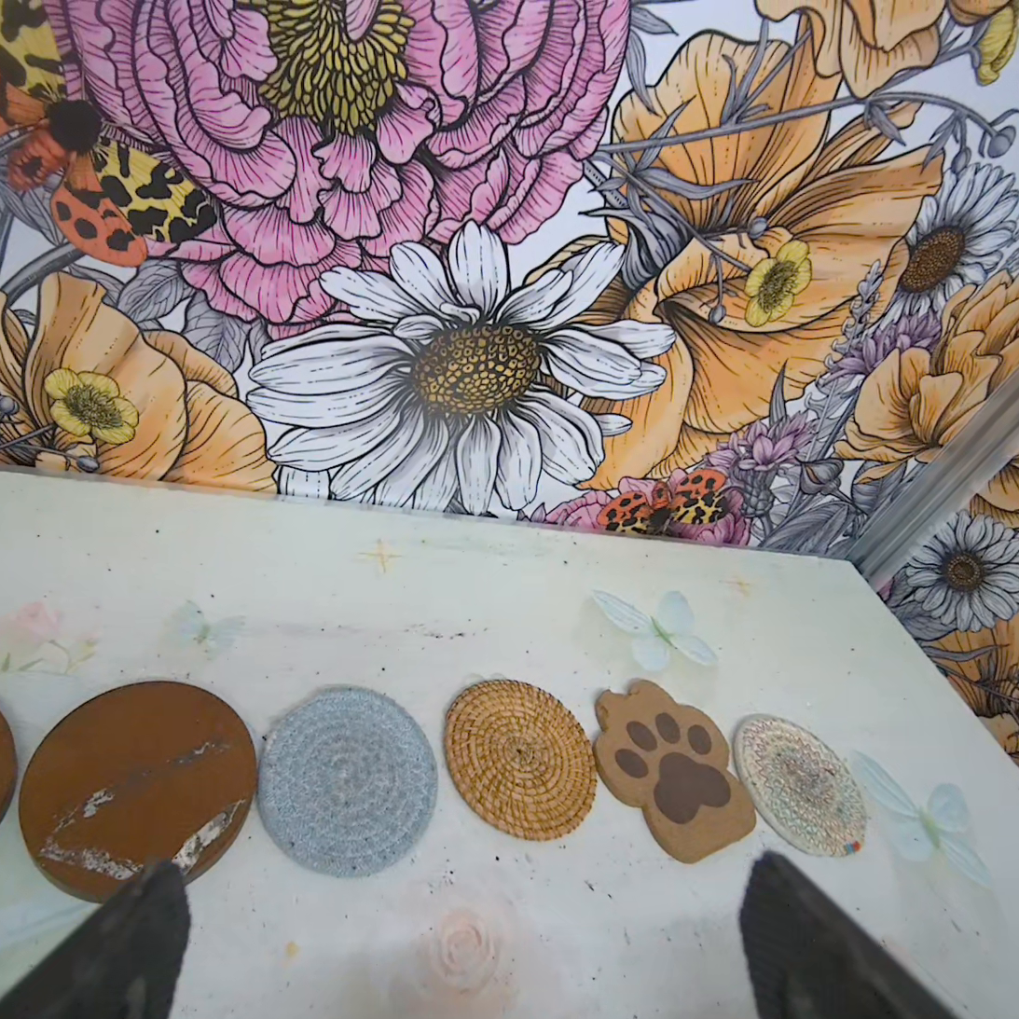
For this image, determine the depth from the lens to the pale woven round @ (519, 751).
The pale woven round @ (519, 751) is at a depth of 41.6 centimeters.
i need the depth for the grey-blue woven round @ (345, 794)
The grey-blue woven round @ (345, 794) has a depth from the camera of 35.6 centimeters.
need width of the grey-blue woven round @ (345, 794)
To fit around the grey-blue woven round @ (345, 794), the fingers should spread 10.3 centimeters.
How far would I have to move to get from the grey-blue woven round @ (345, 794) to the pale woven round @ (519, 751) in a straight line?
Going straight from the grey-blue woven round @ (345, 794) to the pale woven round @ (519, 751) covers 12.0 centimeters.
